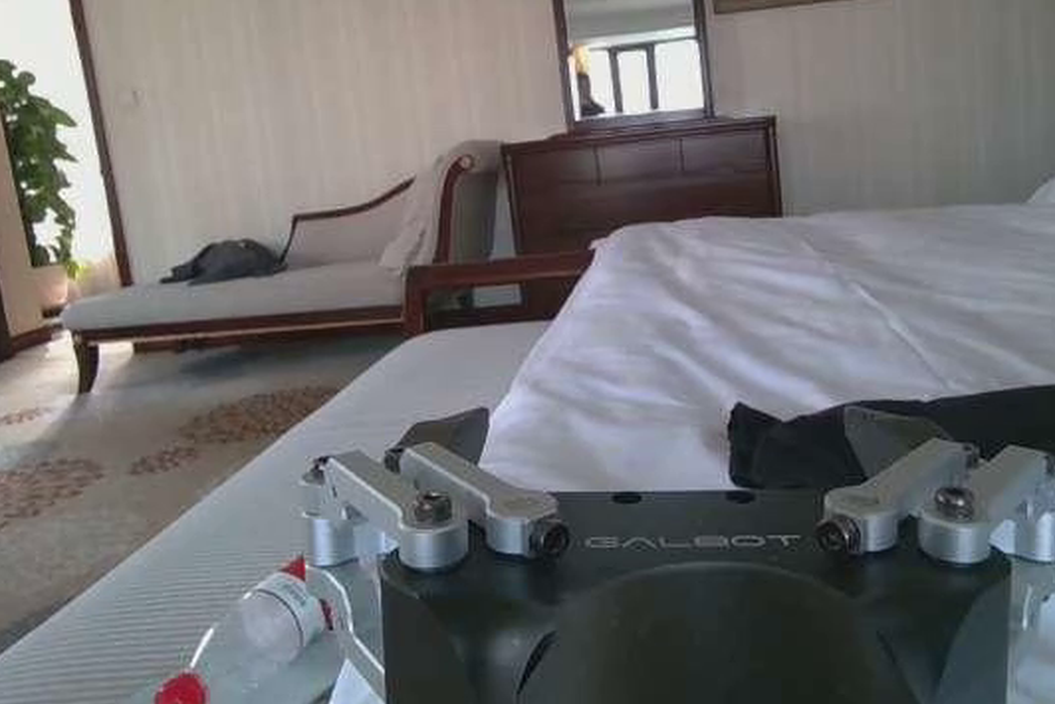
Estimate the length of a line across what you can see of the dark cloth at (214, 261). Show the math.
Physical span: about 45.5 cm
Edge pixels: (173, 268), (273, 253)
Apparent span = sqrt((273 - 173)^2 + (268 - 253)^2) = 101 px
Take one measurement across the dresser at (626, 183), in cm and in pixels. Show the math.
Physical span: about 114.3 cm
Edge pixels: (510, 200), (775, 162)
Apparent span = sqrt((775 - 510)^2 + (200 - 162)^2) = 268 px
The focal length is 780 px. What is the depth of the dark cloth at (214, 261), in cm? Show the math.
Distance from the camera = focal length * physical span / apparent span = 780 * 45.5 / 101 = 351.4 cm
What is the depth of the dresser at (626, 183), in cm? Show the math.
Distance from the camera = focal length * physical span / apparent span = 780 * 114.3 / 268 = 332.7 cm
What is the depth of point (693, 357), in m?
0.746
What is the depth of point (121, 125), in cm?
392.8
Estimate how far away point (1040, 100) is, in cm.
364.6
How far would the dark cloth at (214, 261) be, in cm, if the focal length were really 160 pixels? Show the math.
Distance from the camera = focal length * physical span / apparent span = 160 * 45.5 / 101 = 72.1 cm
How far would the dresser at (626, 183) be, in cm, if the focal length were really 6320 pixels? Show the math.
Distance from the camera = focal length * physical span / apparent span = 6320 * 114.3 / 268 = 2695.4 cm
